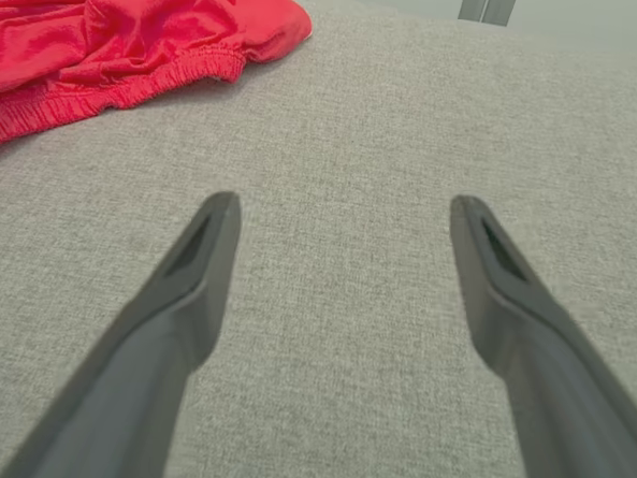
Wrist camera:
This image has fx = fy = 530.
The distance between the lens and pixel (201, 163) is 0.25 m.
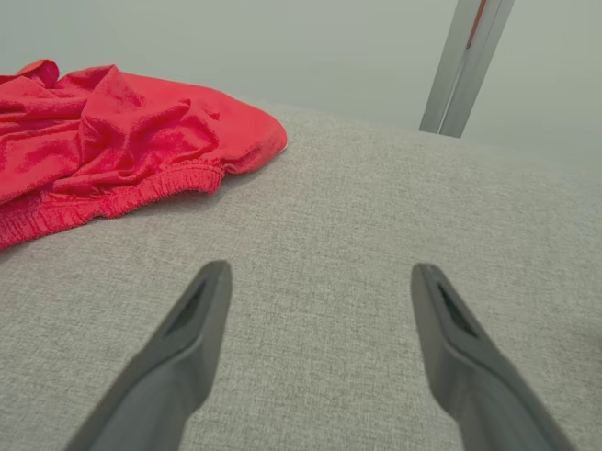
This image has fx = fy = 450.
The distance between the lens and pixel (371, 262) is 0.26 m.
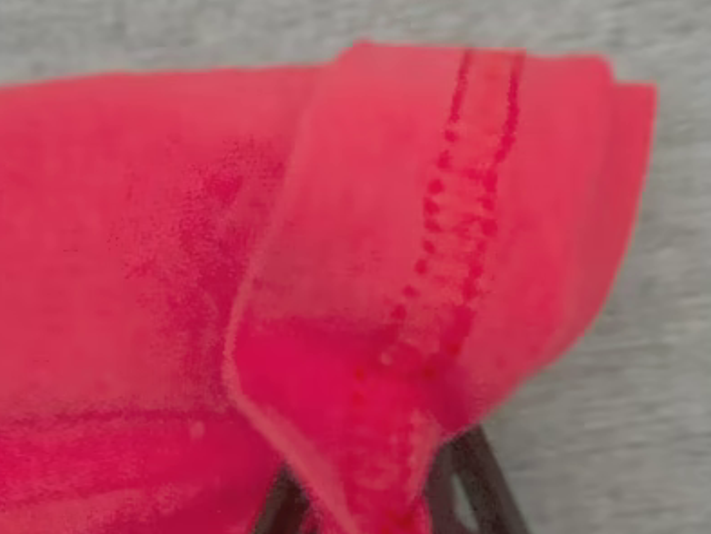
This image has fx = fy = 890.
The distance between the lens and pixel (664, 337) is 0.10 m.
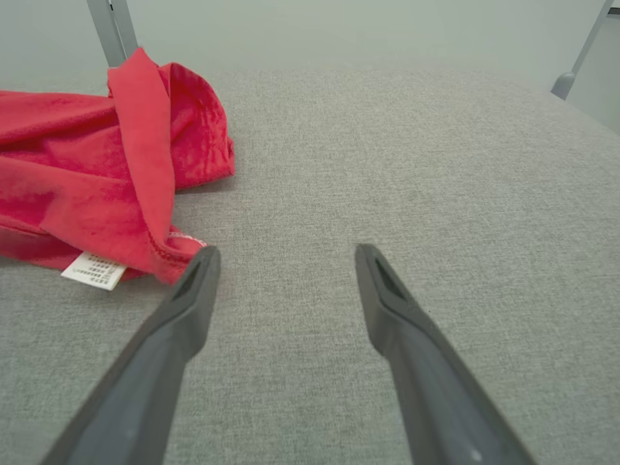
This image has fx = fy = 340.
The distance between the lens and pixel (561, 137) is 0.30 m.
